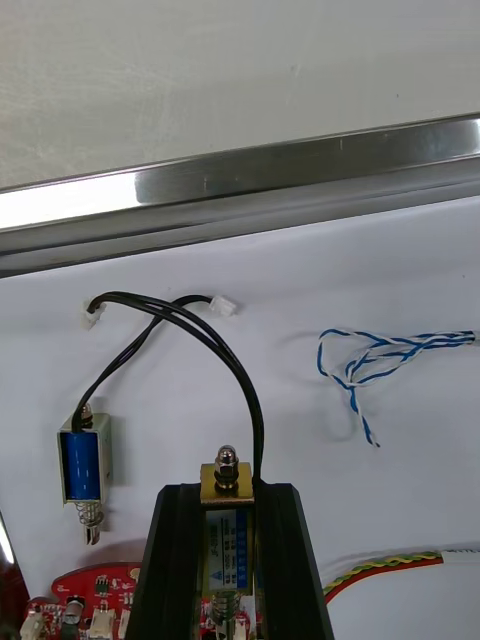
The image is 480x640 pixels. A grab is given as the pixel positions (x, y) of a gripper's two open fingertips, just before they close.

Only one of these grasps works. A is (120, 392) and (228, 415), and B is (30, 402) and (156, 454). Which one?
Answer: B

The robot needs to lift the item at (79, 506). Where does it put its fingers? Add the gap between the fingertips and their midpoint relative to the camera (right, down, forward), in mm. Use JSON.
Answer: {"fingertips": [[35, 427], [142, 450]], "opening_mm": 41, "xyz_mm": [-54, 49, 149]}

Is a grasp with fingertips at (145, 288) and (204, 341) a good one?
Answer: No

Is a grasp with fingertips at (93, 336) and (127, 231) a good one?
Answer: No

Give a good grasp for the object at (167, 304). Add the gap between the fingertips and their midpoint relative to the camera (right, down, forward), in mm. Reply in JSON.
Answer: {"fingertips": [[161, 350], [195, 278]], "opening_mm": 29, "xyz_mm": [-19, 2, 140]}

